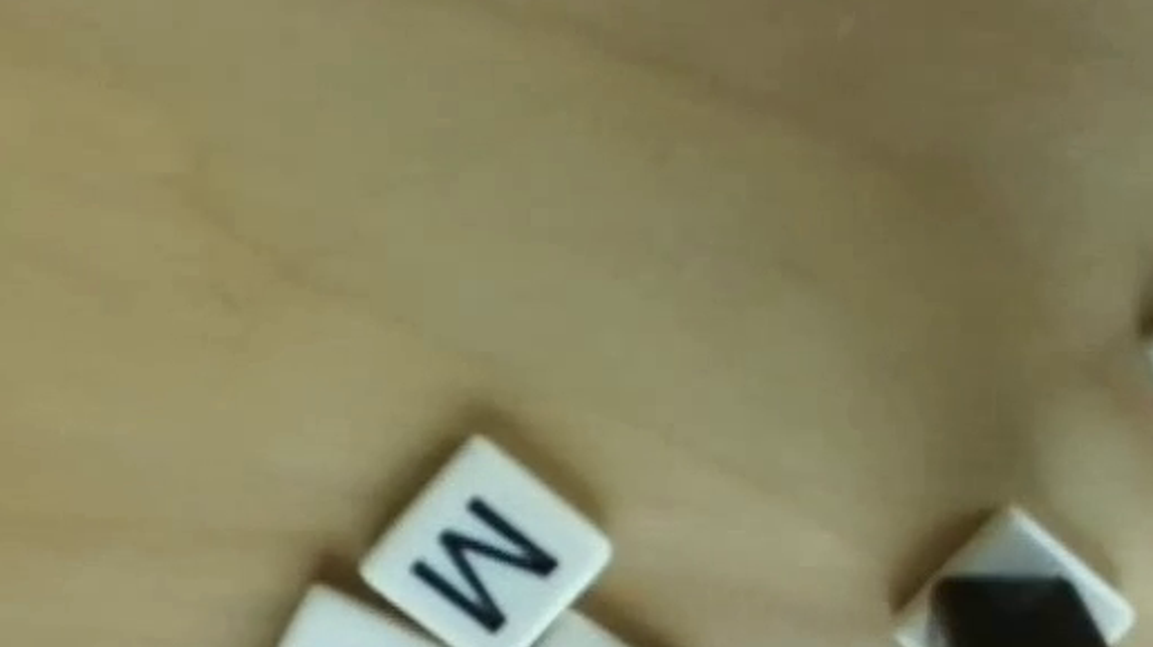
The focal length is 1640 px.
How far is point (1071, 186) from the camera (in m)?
0.157
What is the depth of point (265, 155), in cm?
15.2
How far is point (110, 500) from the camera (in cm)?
16.2
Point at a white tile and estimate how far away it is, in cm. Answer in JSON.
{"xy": [486, 558], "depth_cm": 16.2}
